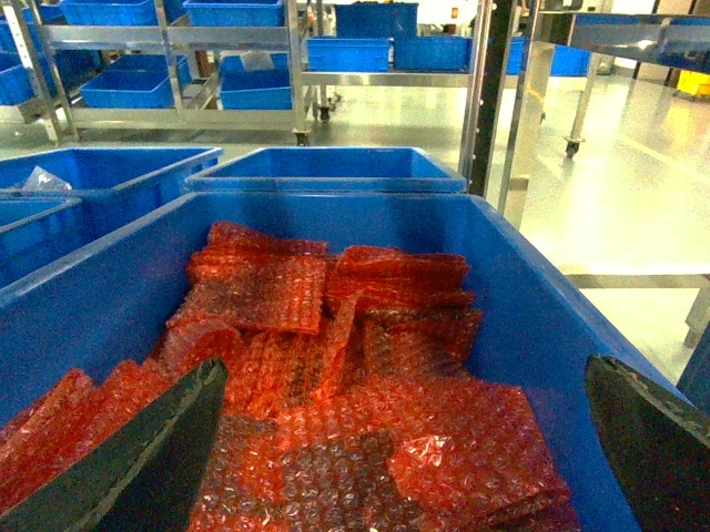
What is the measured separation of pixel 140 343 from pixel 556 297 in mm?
330

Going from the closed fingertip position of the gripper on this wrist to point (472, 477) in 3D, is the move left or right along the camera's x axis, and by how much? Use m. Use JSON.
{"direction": "right", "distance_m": 0.047}

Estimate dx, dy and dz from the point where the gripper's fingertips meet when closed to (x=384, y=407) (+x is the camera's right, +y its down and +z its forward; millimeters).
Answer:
(4, 59, 175)

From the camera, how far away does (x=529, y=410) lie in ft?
0.92

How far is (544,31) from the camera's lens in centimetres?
66.1

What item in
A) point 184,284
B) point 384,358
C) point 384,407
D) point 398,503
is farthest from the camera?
point 184,284

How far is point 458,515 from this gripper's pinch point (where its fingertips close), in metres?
0.15

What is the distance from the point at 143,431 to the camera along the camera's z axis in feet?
0.24

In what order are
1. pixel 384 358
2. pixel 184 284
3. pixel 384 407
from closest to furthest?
pixel 384 407 → pixel 384 358 → pixel 184 284

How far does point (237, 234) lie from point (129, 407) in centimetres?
27.3

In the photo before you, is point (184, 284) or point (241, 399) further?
point (184, 284)

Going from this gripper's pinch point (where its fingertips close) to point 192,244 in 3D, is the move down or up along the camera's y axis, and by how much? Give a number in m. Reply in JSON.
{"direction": "up", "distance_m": 0.058}

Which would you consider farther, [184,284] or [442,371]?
[184,284]

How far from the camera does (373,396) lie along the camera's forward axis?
0.943 feet

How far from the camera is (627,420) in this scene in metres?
0.09

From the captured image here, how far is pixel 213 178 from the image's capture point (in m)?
0.55

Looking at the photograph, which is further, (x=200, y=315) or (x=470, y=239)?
(x=470, y=239)

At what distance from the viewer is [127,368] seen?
0.975 feet

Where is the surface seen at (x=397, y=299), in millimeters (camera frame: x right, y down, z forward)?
(34, 23, 439)

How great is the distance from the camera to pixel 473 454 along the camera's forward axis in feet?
0.78

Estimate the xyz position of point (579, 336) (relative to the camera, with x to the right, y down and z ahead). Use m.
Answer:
(0.114, 0.032, 0.235)

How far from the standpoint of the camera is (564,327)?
0.830 feet

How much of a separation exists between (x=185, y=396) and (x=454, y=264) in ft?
1.31

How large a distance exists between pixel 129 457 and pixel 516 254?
1.041 feet

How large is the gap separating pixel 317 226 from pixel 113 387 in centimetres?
31.3

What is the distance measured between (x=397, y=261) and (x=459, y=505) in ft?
0.88

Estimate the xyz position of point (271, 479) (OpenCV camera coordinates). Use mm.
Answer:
(-48, 108, 235)
